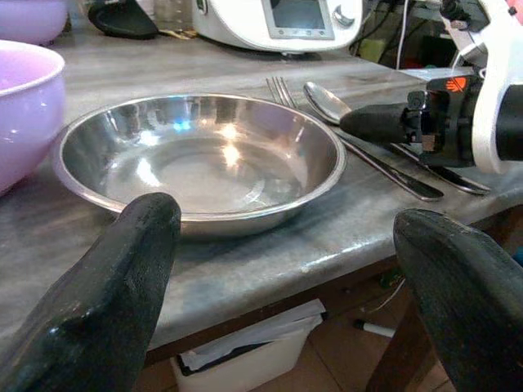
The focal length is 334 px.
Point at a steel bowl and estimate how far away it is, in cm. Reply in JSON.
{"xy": [200, 160], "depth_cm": 22.7}
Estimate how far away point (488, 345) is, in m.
0.062
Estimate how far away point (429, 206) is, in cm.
20.7
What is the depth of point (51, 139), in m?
0.168
